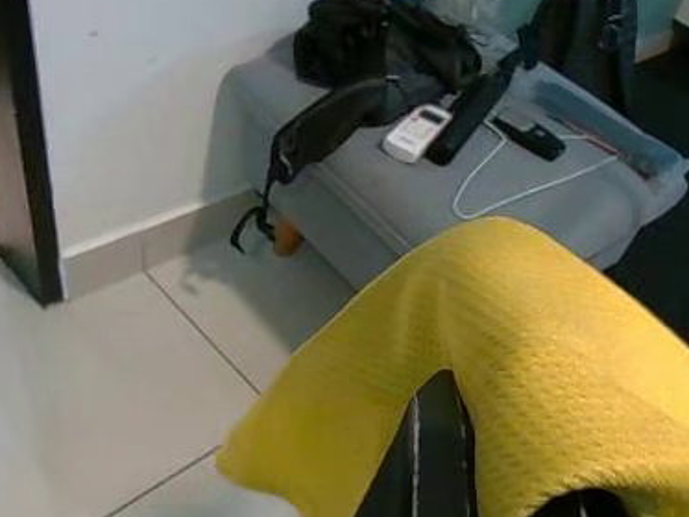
Can you tell how far the spot at column 512, row 143 is from the camera, in millimetres? No need to be exact. Return JSON. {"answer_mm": 1106}
between the spot at column 154, row 268 and the spot at column 381, row 290 which is further from camera
Return JSON. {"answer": "spot at column 154, row 268"}
Looking at this photo, would you say the spot at column 180, row 204 is nearer to the camera than the spot at column 460, row 144? Return JSON. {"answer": false}
